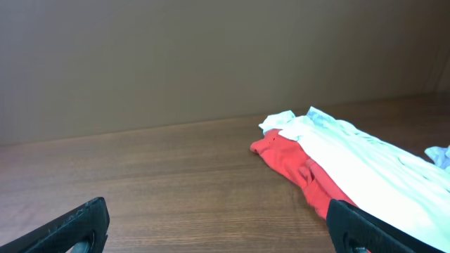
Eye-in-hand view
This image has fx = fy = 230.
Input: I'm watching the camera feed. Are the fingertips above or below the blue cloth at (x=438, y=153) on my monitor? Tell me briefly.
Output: In the frame, the fingertips are below the blue cloth at (x=438, y=153).
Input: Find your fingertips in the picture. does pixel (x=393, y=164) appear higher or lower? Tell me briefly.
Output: Pixel (x=393, y=164) is higher in the picture.
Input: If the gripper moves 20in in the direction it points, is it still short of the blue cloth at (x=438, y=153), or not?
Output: Nope.
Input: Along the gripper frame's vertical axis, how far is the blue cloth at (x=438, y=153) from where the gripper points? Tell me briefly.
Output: Move the gripper 4.6in down.
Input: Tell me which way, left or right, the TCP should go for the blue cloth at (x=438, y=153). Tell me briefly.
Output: It's right for the blue cloth at (x=438, y=153).
